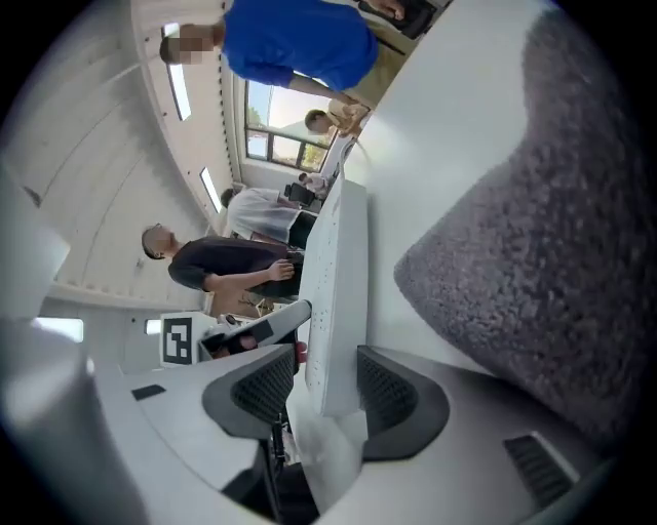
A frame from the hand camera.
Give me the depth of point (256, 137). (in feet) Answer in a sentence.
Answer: Point (256, 137) lies at roughly 9.5 feet from the camera.
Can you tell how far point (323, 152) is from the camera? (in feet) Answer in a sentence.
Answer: Point (323, 152) lies at roughly 11.0 feet from the camera.
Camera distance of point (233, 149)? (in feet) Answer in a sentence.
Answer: The image puts point (233, 149) at a depth of 9.4 feet.
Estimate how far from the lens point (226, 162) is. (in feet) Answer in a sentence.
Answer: Point (226, 162) is at a depth of 10.0 feet.
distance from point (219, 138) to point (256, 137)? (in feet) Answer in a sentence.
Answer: The Euclidean distance from point (219, 138) to point (256, 137) measures 2.9 feet.
